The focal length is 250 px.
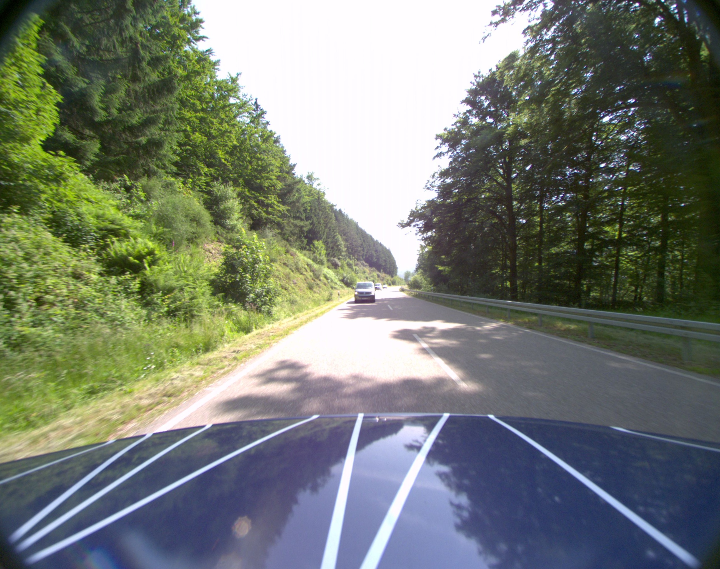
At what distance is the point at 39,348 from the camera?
181 inches

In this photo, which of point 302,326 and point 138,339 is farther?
point 302,326

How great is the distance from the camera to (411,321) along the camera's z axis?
1160 cm

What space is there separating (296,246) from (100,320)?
40.1 m

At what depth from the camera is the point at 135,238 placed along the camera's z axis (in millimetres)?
8720

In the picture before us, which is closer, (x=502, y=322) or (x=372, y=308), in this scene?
(x=502, y=322)

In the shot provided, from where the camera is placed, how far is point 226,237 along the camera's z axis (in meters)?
20.8

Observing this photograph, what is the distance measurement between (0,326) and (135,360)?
197 cm

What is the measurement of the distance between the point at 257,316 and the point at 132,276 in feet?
15.7

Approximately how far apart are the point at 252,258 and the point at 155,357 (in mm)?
5893

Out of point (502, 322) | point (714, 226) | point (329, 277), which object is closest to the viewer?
point (502, 322)

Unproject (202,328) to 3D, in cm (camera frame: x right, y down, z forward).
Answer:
(-511, 133, 812)

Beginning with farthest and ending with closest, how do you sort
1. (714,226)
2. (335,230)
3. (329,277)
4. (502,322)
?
(335,230)
(329,277)
(714,226)
(502,322)

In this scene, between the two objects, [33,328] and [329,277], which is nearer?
[33,328]

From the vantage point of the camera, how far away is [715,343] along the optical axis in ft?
14.0

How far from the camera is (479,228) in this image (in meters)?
36.5

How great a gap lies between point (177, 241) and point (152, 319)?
701cm

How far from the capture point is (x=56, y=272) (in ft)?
19.0

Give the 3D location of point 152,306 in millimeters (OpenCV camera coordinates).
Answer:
(-6071, 557, 7349)

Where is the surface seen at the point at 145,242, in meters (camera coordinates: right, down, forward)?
(-8.15, -1.70, 9.53)

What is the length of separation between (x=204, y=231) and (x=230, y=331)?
9.89 meters

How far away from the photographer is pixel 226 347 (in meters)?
7.67

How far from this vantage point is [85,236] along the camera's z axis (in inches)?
289
